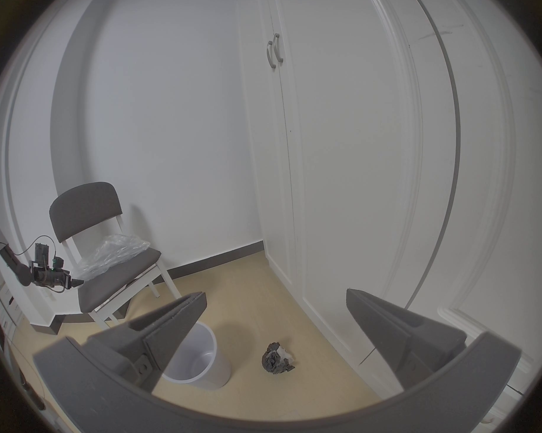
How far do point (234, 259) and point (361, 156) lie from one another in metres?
1.109

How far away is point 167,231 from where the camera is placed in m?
0.878

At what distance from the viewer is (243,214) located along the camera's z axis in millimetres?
1075

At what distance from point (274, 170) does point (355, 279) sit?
447 millimetres

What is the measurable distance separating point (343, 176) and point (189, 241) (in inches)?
39.79

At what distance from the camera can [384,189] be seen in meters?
0.205

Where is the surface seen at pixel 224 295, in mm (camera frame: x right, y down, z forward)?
(-284, 476, 826)

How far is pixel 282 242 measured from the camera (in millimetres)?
664

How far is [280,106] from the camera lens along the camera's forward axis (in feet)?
1.312

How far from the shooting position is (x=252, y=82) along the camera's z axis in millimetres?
511

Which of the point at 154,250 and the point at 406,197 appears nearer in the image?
the point at 406,197

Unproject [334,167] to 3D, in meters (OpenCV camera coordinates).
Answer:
(0.133, -0.102, 0.295)

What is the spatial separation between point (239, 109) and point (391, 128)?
95.5 cm

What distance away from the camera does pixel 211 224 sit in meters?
0.995

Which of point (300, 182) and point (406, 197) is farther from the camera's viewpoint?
point (300, 182)

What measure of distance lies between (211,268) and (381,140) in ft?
3.951

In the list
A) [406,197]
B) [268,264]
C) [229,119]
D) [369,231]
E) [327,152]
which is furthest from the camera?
[268,264]

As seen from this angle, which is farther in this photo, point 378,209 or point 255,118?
point 255,118

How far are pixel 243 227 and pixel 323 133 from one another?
2.976 ft

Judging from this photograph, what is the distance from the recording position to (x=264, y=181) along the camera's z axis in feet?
2.256

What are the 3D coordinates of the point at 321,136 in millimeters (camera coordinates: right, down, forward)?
(111, -175, 300)

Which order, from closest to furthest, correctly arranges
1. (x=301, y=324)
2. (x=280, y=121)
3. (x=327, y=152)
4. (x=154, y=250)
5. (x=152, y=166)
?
(x=327, y=152) → (x=280, y=121) → (x=154, y=250) → (x=301, y=324) → (x=152, y=166)

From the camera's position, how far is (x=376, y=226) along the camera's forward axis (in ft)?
0.774
